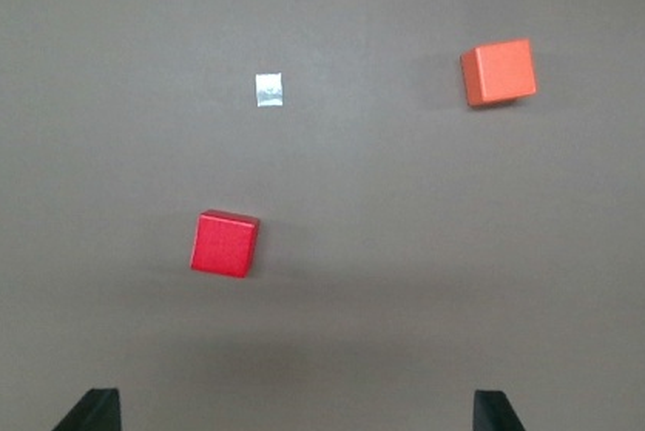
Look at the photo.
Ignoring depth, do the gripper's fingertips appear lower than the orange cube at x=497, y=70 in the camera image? Yes.
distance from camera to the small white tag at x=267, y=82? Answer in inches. Roughly 22.1 in from the viewpoint.
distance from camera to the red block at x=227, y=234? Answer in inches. Roughly 20.3 in from the viewpoint.
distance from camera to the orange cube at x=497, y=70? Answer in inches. Roughly 20.6 in from the viewpoint.
